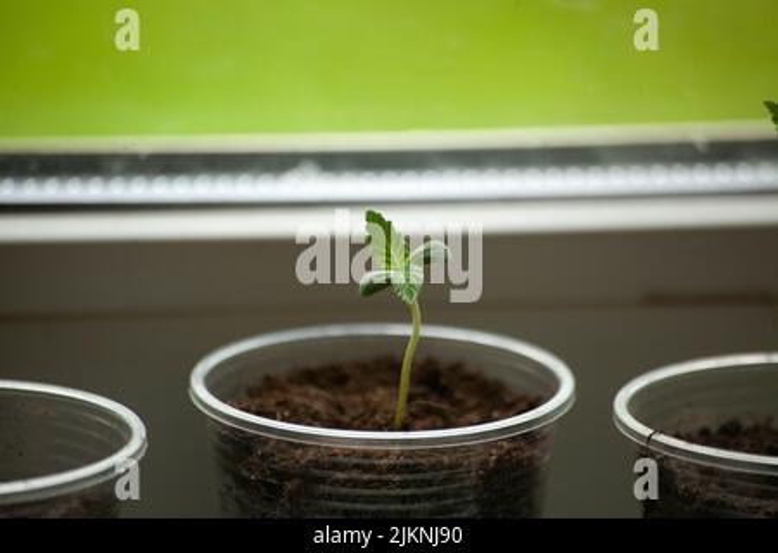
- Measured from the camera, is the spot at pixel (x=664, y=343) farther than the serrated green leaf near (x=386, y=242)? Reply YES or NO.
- YES
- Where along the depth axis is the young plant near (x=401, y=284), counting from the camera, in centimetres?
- The young plant near (x=401, y=284) appears at a camera distance of 30.5 cm.
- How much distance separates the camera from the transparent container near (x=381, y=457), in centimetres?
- The range from the camera to the transparent container near (x=381, y=457) is 29.9 cm.
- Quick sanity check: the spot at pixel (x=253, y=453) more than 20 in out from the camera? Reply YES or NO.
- NO
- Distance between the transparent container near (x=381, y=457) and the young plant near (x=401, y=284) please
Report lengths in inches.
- The Euclidean distance from the transparent container near (x=381, y=457) to the young plant near (x=401, y=284) measures 1.3 in.
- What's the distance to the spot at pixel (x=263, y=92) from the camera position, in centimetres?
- The estimated depth of the spot at pixel (x=263, y=92) from the camera is 33.1 cm.
